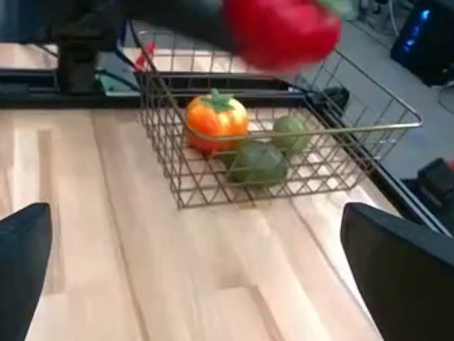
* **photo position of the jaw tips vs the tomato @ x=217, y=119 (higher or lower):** Lower
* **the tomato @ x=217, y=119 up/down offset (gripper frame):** Down 9 cm
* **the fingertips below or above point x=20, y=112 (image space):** Below
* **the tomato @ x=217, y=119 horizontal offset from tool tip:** Right 5 cm
